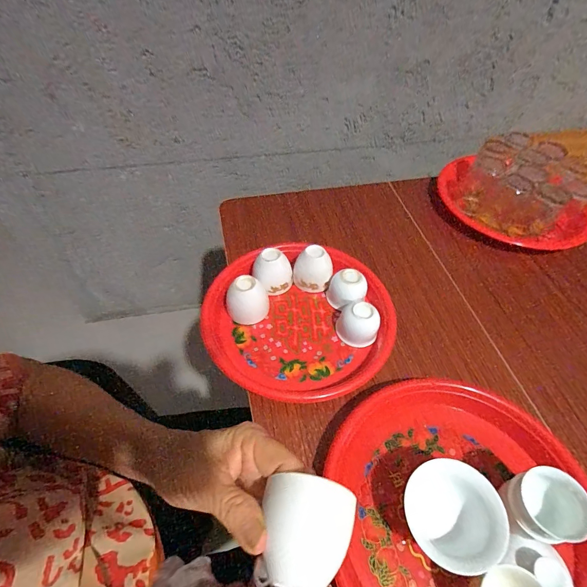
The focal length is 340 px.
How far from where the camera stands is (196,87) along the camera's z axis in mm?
676

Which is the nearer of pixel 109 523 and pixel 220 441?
pixel 220 441

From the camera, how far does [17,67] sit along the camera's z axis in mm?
618

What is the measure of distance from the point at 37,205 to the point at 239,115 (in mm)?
498

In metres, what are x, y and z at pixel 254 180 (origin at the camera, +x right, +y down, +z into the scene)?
(-0.093, -0.269, 0.848)

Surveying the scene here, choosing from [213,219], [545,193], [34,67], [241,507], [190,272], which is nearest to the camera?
[241,507]

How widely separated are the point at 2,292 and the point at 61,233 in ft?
0.989

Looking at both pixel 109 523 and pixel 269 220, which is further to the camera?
pixel 269 220

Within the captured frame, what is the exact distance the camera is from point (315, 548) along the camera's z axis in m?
0.170

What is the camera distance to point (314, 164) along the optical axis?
85.2cm

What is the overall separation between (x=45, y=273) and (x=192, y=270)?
39.4 centimetres

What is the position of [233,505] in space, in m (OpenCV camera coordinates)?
(-0.035, 0.124, 0.188)

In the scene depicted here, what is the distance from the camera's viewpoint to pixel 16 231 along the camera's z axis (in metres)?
0.847

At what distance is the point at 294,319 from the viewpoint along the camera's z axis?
0.454m

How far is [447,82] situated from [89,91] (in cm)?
71.0

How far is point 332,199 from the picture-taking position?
2.139 ft

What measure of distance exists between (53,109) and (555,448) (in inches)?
37.04

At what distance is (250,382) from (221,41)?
0.618 m

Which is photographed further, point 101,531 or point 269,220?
point 269,220

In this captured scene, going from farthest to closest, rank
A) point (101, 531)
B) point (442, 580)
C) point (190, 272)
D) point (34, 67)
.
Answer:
point (190, 272), point (34, 67), point (101, 531), point (442, 580)

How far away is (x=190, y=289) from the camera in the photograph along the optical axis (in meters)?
1.089

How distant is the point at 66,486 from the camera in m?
0.274

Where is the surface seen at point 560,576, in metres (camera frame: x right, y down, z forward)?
(0.230, 0.245, 0.270)
